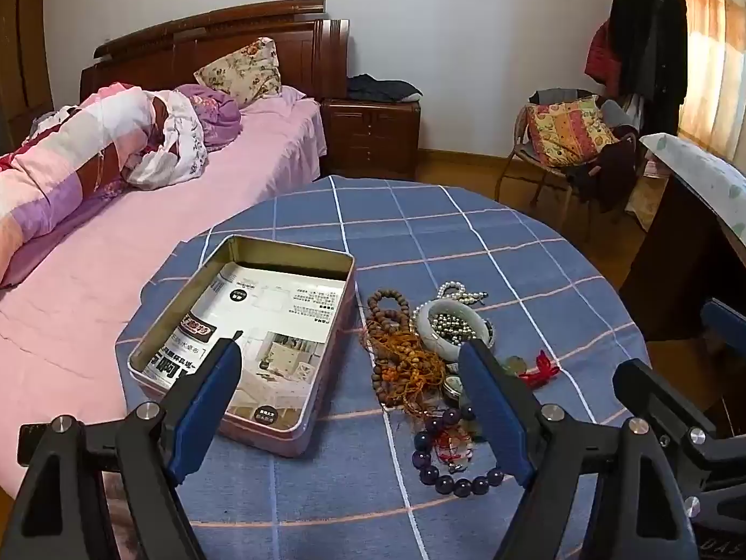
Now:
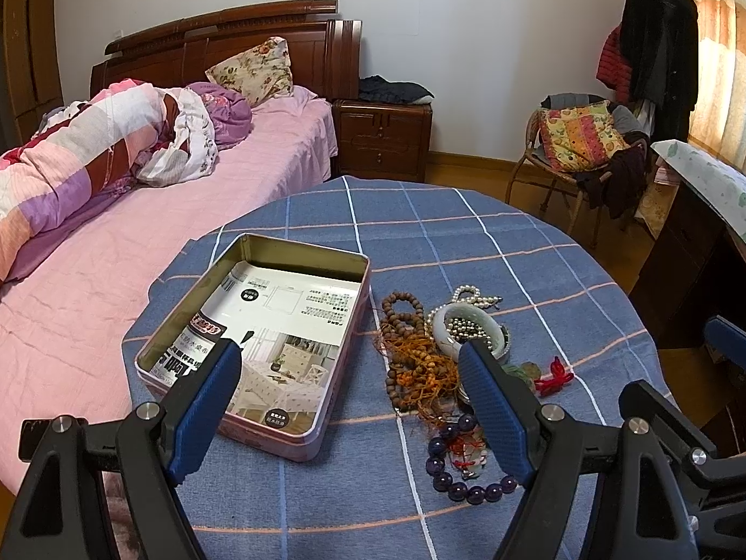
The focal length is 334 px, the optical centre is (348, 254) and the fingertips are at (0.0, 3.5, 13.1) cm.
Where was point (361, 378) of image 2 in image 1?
[347, 374]
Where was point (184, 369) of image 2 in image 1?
[175, 369]
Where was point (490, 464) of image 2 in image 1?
[478, 457]
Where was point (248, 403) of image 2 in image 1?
[238, 400]
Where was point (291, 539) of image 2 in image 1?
[283, 532]
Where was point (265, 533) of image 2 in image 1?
[257, 526]
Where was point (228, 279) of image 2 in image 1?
[216, 280]
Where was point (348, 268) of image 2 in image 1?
[333, 267]
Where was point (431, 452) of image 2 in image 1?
[417, 445]
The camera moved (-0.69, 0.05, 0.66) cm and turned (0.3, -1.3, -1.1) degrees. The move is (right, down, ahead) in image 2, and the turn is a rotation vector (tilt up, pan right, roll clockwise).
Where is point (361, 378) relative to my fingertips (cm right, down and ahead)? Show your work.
In image 1: (347, 374)
Lens distortion: small
Corrected for the turn = (347, 374) rotated by (-0.3, 1.3, 1.1) degrees = (352, 376)
Disparity in x = 352 − 361 = -9 px, too small to triangulate
Depth ≈ 27.4 cm
Right of the camera ≈ 1.1 cm
Down from the camera ≈ 10.7 cm
Offset = (right, down, depth) − fingertips = (1.1, 10.7, 27.4) − (0.0, 3.5, 13.1) = (1.1, 7.2, 14.3) cm
Between the fingers? no
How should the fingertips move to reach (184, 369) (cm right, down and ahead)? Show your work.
In image 1: (175, 369)
Lens distortion: too large to triangulate
Depth ≈ 25.4 cm
Right of the camera ≈ -14.4 cm
Down from the camera ≈ 10.1 cm
Offset = (right, down, depth) − fingertips = (-14.4, 10.1, 25.4) − (0.0, 3.5, 13.1) = (-14.4, 6.6, 12.3) cm
Between the fingers? no
